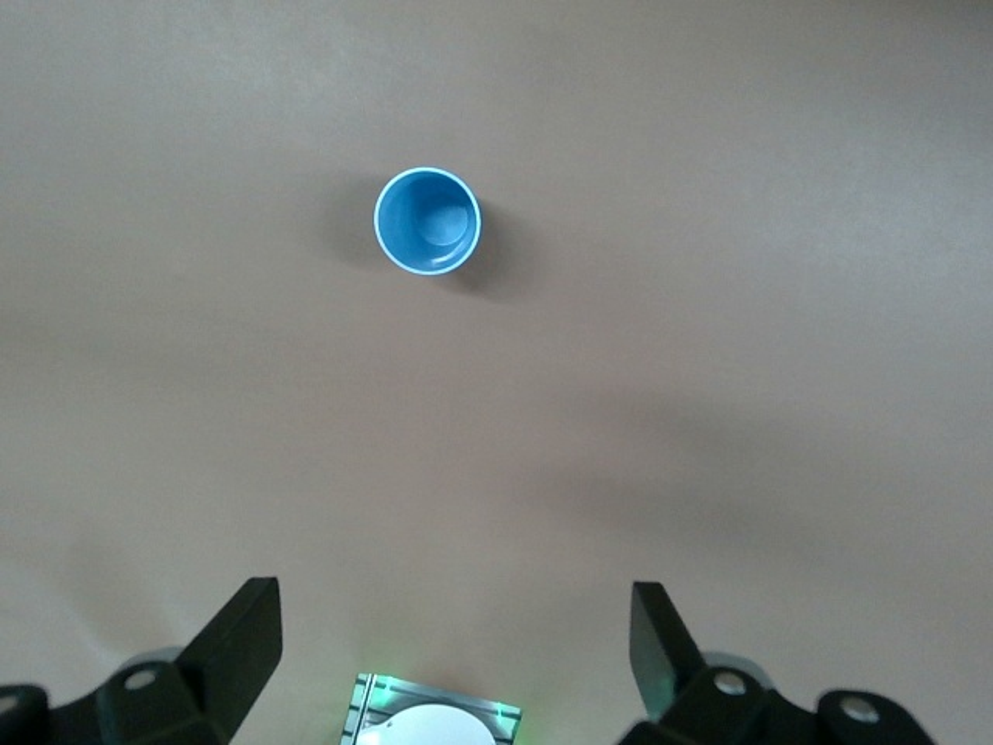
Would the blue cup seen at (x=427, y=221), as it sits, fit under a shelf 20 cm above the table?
Yes
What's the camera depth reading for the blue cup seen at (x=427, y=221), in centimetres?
54.5 cm
